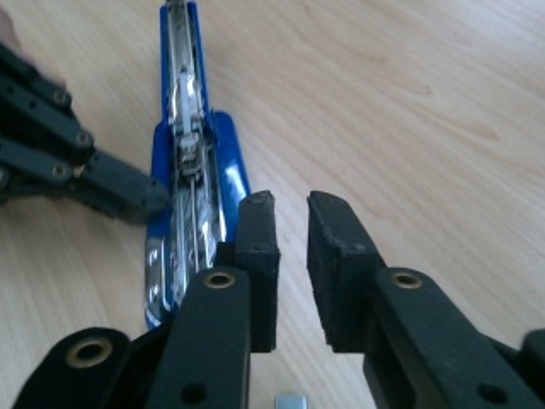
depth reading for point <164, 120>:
220 mm
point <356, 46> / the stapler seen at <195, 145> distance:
162 mm
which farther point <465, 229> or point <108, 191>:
Point <465, 229>
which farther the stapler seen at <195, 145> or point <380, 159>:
Point <380, 159>
